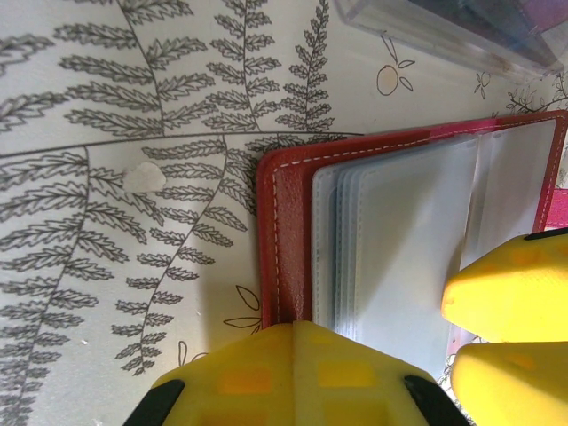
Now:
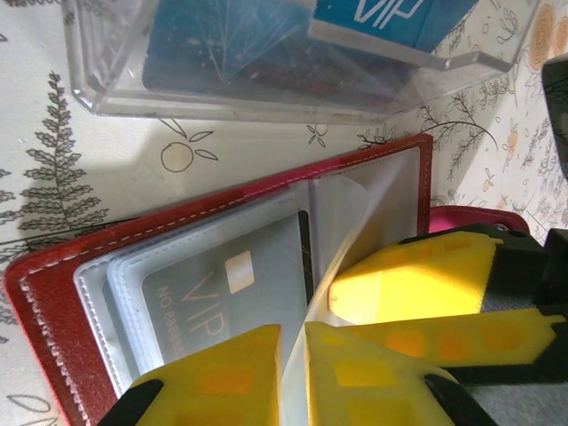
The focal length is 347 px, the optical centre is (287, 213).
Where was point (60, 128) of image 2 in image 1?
[320, 30]
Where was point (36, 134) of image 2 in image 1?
[304, 32]
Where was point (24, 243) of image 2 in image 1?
[276, 136]
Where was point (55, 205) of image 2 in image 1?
[302, 104]
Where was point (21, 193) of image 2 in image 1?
[284, 87]
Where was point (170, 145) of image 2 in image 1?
[385, 67]
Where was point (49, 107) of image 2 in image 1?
[317, 8]
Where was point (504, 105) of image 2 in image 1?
out of view
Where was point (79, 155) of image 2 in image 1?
[326, 60]
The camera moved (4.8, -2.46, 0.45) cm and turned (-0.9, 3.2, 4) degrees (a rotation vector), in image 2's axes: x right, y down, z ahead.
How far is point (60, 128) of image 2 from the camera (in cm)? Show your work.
Match in image 1: (320, 30)
Lens distortion: small
Without the rotation = (320, 30) rotated by (0.9, -3.2, -4) degrees = (288, 22)
Shift in x = 288 - 60 = 228 px
Pixels from centre = 288 - 287 = 1 px
Depth = (focal length * move right - pixels from centre * move ahead) / shift = (347 * 4.8 - 1 * 0.45) / 228 = (1665.6 - 0.45) / 228 = 1665.15 / 228 = 7.3 cm
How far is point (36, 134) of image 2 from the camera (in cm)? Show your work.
Match in image 1: (304, 32)
Lens distortion: small
Without the rotation = (304, 32) rotated by (0.9, -3.2, -4) degrees = (272, 25)
Shift in x = 272 - 36 = 236 px
Pixels from centre = 272 - 287 = -15 px
Depth = (focal length * move right - pixels from centre * move ahead) / shift = (347 * 4.8 - (-15) * 0.45) / 236 = (1665.6 - (-6.75)) / 236 = 1672.35 / 236 = 7.1 cm
